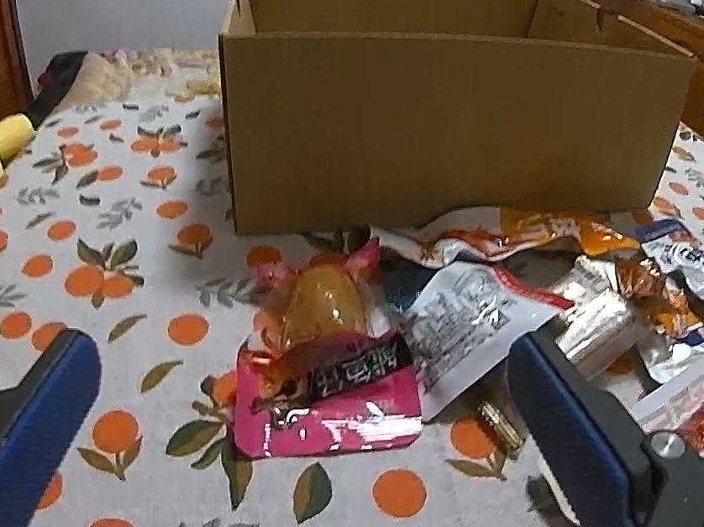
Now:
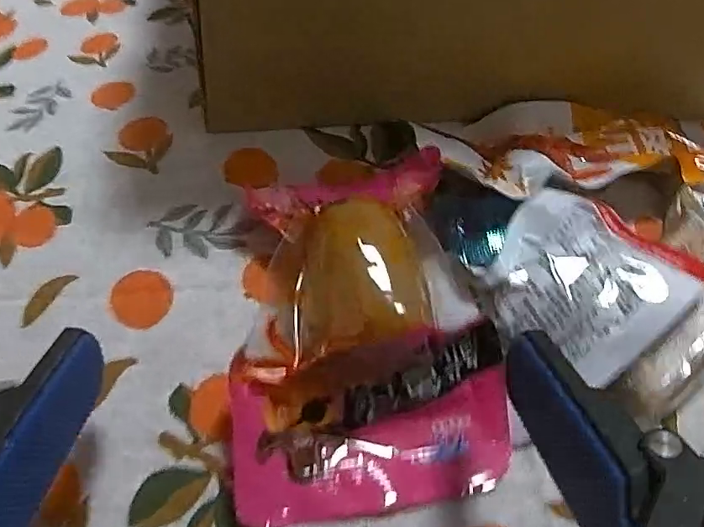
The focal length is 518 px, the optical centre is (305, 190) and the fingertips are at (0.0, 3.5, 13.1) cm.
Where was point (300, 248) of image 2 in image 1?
[287, 297]
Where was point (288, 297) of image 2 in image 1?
[278, 322]
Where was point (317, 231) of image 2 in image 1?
[296, 284]
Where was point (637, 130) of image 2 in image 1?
[550, 221]
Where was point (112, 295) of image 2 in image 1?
[169, 327]
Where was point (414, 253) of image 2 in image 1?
[360, 301]
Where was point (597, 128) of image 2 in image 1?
[516, 223]
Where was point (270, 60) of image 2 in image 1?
[277, 187]
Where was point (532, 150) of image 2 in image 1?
[454, 239]
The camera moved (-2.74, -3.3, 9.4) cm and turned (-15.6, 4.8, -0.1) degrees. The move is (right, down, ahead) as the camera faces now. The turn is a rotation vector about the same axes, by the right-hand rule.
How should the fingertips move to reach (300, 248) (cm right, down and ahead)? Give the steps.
Match in image 1: (287, 297)
Lens distortion: small
Corrected for the turn = (287, 297) rotated by (15.6, -4.8, 0.1) degrees = (244, 154)
Parallax in y = 154 - 248 = -94 px
Pixels from centre = 154 - 190 = -36 px
Depth = (focal length × move down - pixels from centre × move ahead) / parallax = (518 × (-3.3) - (-36) × 9.4) / (-94) = (-1709.4 - (-338.4)) / (-94) = -1371 / (-94) = 14.6 cm
Right of the camera = (x - centre x) × depth / focal length = (300 - 305) × 14.6 / 518 = -0.1 cm
Down from the camera = (y - centre y) × depth / focal length = (248 - 190) × 14.6 / 518 = 1.6 cm
From the fingertips = (right, down, depth) - fingertips = (-0.1, 1.6, 14.6) - (0.0, 3.5, 13.1) = (-0.1, -1.9, 1.5) cm
Between the fingers? no
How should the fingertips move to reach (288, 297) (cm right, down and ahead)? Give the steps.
Match in image 1: (278, 322)
Lens distortion: small
Corrected for the turn = (278, 322) rotated by (15.6, -4.8, 0.1) degrees = (235, 178)
Parallax in y = 178 - 297 = -119 px
Pixels from centre = 178 - 190 = -12 px
Depth = (focal length × move down - pixels from centre × move ahead) / parallax = (518 × (-3.3) - (-12) × 9.4) / (-119) = (-1709.4 - (-112.8)) / (-119) = -1596.6 / (-119) = 13.4 cm
Right of the camera = (x - centre x) × depth / focal length = (288 - 305) × 13.4 / 518 = -0.4 cm
Down from the camera = (y - centre y) × depth / focal length = (297 - 190) × 13.4 / 518 = 2.8 cm
From the fingertips = (right, down, depth) - fingertips = (-0.4, 2.8, 13.4) - (0.0, 3.5, 13.1) = (-0.4, -0.7, 0.3) cm
Between the fingers? maybe
